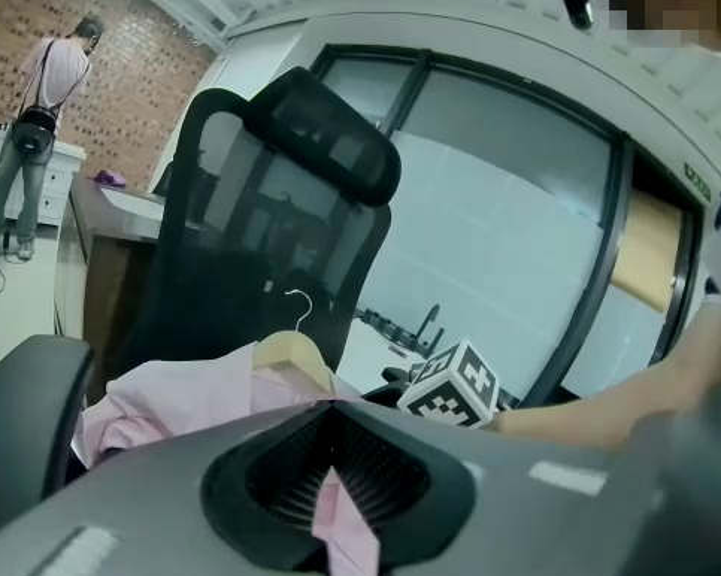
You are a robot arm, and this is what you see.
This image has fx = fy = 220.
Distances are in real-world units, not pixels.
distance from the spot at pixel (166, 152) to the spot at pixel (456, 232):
117 inches
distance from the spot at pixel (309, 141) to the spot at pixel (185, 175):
9 inches
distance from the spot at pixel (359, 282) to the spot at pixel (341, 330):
5 inches
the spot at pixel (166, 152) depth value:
69 inches
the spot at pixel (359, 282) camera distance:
22 inches
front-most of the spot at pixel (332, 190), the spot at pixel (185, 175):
the spot at pixel (185, 175)
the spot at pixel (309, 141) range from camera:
15 inches
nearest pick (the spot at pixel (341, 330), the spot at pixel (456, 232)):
the spot at pixel (341, 330)
